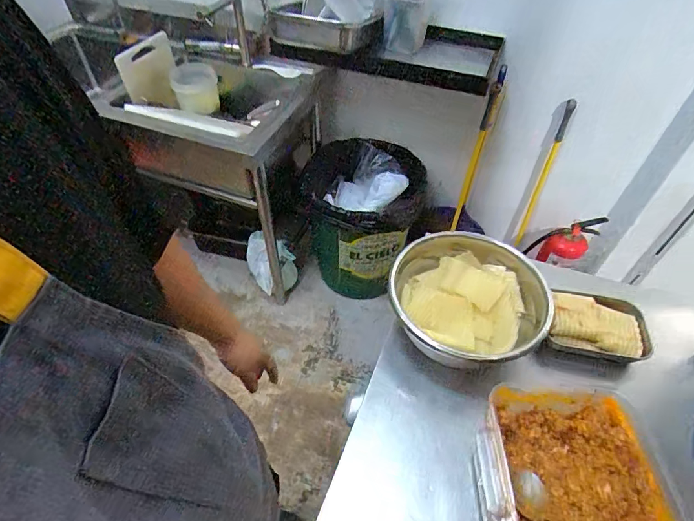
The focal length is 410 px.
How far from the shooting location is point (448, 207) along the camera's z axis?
5.287 feet

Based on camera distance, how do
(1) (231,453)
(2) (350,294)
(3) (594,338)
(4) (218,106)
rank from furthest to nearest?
(2) (350,294), (4) (218,106), (3) (594,338), (1) (231,453)

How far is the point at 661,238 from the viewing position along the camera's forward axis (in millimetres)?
1391

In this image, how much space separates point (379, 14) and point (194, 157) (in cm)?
68.7

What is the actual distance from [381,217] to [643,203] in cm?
87.8

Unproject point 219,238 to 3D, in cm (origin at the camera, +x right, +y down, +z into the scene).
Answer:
(-51.8, -9.0, 167.7)

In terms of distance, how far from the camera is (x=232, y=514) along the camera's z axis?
11.61 inches

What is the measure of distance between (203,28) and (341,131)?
0.576m

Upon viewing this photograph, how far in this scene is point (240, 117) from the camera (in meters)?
1.441

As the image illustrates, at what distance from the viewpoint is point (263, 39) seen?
1.297 m

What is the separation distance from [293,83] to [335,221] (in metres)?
0.455

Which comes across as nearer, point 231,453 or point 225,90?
point 231,453

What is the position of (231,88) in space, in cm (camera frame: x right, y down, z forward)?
(-39.4, -58.6, 141.1)

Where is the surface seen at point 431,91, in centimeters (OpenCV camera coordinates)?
(24.4, -48.6, 118.8)

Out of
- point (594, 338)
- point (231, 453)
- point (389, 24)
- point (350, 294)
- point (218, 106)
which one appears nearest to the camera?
point (231, 453)

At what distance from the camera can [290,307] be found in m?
1.648

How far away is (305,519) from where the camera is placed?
115.3 cm

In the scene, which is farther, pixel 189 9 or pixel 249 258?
pixel 249 258

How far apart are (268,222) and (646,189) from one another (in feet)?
4.093

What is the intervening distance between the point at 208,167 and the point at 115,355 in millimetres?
1173

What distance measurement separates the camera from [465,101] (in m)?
1.121

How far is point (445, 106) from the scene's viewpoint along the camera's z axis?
1.205 m

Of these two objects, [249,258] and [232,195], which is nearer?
[232,195]
